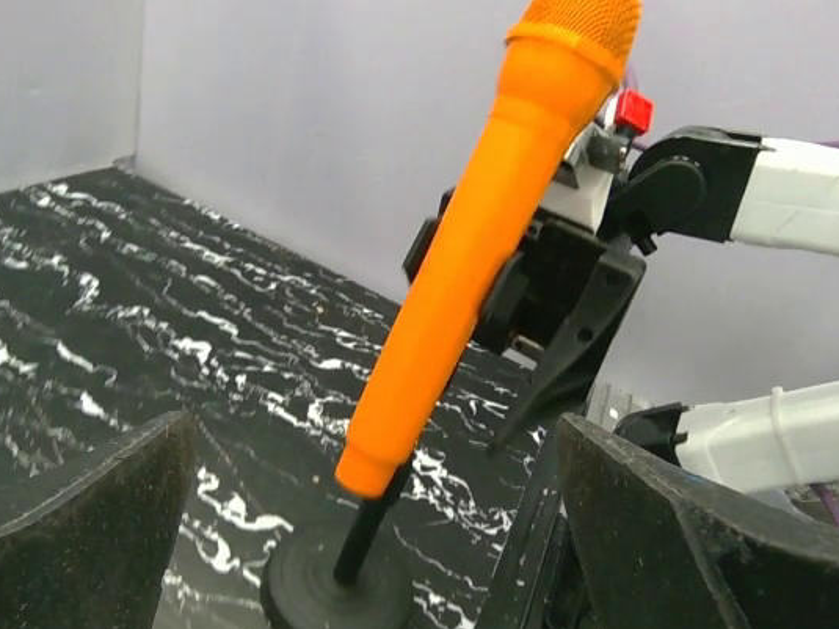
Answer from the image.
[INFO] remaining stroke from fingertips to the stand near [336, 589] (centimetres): 7
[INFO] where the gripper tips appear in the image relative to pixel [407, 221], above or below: below
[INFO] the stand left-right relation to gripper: left
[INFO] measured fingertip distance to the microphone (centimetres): 17
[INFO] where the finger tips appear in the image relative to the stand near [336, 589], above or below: above
